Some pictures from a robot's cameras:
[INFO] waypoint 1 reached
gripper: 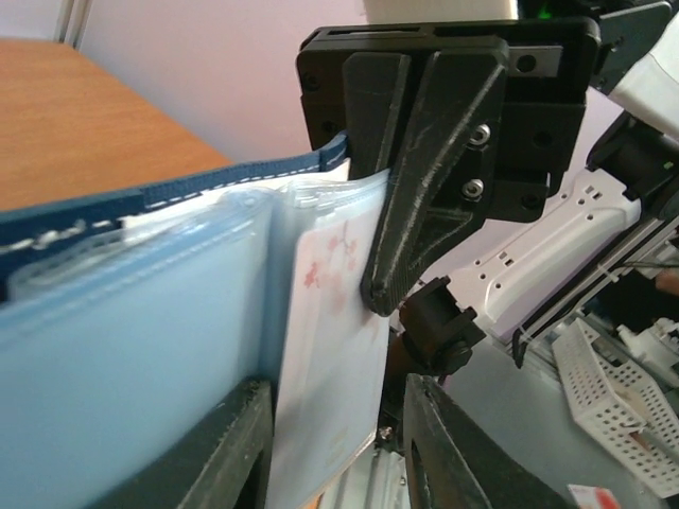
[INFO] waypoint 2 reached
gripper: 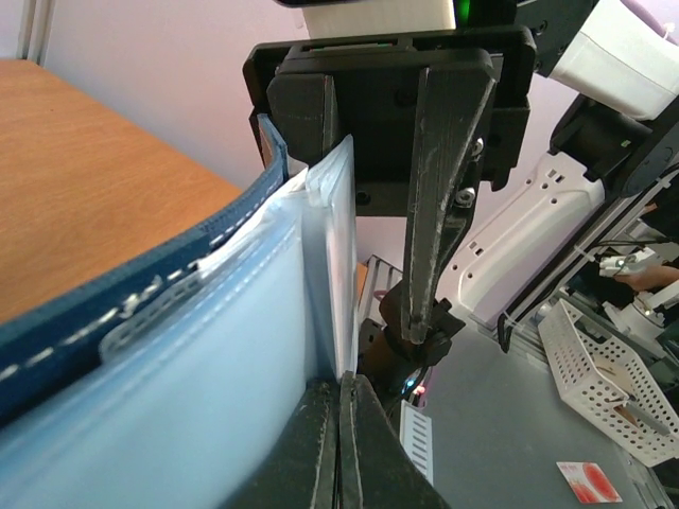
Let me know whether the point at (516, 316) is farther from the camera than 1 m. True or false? false
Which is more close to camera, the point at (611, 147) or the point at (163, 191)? Between the point at (611, 147) and the point at (163, 191), the one that comes first in depth is the point at (611, 147).
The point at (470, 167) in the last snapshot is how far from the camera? As far as I can tell, the point at (470, 167) in the last snapshot is 0.145 m from the camera.
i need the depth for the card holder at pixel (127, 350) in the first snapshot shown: The depth of the card holder at pixel (127, 350) in the first snapshot shown is 0.057 m.
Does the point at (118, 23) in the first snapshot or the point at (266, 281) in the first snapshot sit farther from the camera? Of the point at (118, 23) in the first snapshot and the point at (266, 281) in the first snapshot, the more distant from the viewpoint is the point at (118, 23) in the first snapshot.
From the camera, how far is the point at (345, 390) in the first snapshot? The point at (345, 390) in the first snapshot appears at a camera distance of 0.112 m.
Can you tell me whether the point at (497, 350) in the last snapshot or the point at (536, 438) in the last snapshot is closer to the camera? Checking the point at (497, 350) in the last snapshot against the point at (536, 438) in the last snapshot, the one with less depth is the point at (536, 438) in the last snapshot.
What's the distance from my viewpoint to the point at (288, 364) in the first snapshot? The distance from the camera to the point at (288, 364) in the first snapshot is 0.085 m.
